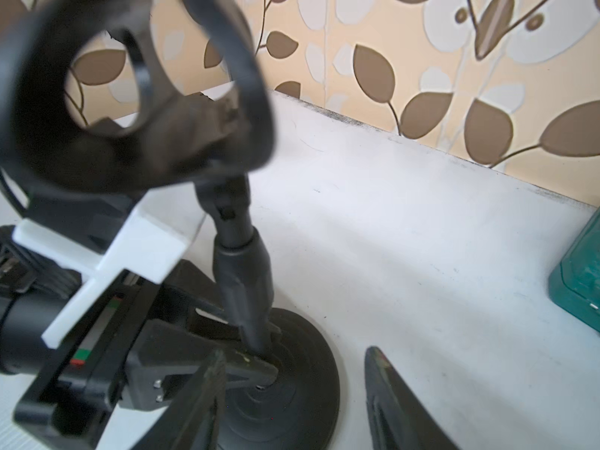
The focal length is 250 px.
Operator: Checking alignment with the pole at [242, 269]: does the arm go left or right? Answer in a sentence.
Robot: In this image, the pole at [242, 269] sits on the gripper's left.
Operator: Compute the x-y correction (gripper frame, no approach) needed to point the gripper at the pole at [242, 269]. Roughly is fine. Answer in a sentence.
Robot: To line the gripper up with the pole at [242, 269] in its own frame, it should move 1 in left and 1 in up.
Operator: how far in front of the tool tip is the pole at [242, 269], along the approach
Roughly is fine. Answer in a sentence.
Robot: Depth-wise, along the approach, the pole at [242, 269] lies in front of the fingers by 1 in.
